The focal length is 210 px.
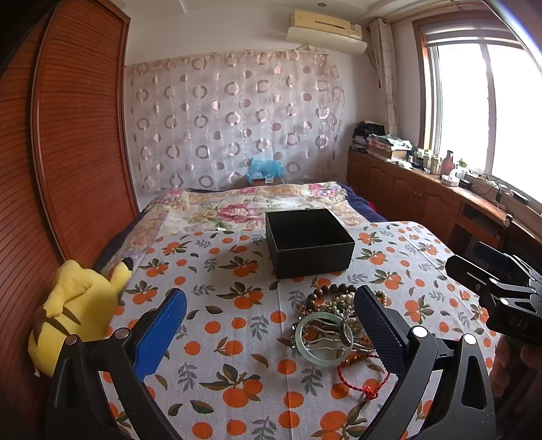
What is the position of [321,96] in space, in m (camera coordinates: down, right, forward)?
(-1.399, 0.528, 1.812)

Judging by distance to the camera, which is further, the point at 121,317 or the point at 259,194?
the point at 259,194

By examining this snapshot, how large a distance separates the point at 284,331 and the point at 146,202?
231.4 cm

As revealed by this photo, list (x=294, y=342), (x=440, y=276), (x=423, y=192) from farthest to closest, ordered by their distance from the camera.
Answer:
(x=423, y=192)
(x=440, y=276)
(x=294, y=342)

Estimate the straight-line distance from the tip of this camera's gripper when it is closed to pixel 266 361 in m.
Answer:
0.134

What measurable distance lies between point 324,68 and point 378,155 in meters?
1.102

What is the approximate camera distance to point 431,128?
4.553 feet

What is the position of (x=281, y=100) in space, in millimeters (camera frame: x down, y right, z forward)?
(-1315, 109, 1803)

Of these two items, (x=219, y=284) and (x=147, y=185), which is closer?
(x=219, y=284)

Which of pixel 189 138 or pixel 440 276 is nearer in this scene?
pixel 440 276

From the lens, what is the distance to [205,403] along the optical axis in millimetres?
152

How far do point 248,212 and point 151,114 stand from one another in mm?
1552

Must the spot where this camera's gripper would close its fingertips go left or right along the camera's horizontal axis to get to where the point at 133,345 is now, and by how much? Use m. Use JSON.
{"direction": "left", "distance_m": 0.052}

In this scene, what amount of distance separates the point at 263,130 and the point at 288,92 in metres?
0.486

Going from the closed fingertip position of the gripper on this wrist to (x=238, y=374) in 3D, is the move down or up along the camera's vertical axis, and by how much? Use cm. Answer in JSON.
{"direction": "down", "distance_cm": 12.3}

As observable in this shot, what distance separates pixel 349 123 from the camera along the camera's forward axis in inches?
78.71

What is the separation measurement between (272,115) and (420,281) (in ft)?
6.677

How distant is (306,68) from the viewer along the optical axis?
1.643 m

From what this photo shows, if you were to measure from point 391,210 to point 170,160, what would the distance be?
7.136ft

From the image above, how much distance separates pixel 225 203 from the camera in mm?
1324

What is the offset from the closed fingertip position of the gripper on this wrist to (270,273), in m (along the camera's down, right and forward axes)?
(0.035, -0.001, 0.205)

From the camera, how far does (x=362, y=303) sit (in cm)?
9.8

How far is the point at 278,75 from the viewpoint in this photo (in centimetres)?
166.3

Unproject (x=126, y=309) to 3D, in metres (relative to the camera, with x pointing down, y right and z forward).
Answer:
(0.122, -0.224, 0.249)

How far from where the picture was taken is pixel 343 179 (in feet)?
7.530

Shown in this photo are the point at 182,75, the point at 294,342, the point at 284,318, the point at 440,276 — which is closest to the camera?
the point at 294,342

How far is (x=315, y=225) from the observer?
414 millimetres
